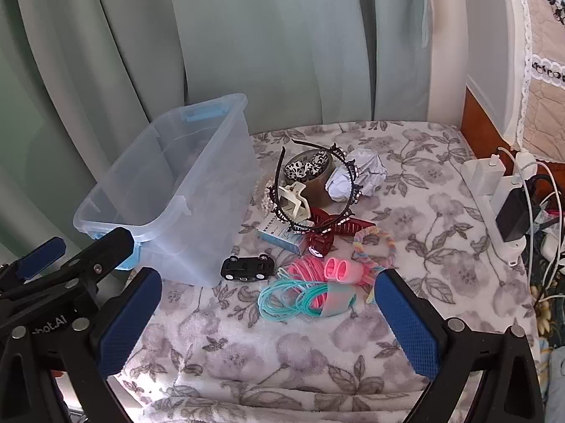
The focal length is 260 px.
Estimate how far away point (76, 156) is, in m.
0.405
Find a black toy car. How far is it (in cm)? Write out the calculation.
Pixel: (247, 268)
Edges: (220, 270), (275, 267)
Size in pixels = sqrt((275 - 220)^2 + (270 - 267)^2) = 55 px
Real size: about 7.5 cm
Depth = focal length * real size / size in pixels = 260 * 7.5 / 55 = 35.5 cm
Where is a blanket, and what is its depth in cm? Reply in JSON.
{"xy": [286, 359], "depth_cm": 24.7}
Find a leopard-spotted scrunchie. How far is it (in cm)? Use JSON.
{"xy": [305, 167], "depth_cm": 35.8}
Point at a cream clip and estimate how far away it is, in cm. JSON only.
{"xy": [295, 205], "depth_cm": 35.4}
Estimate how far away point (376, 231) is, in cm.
31.3
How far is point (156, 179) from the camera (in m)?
0.474
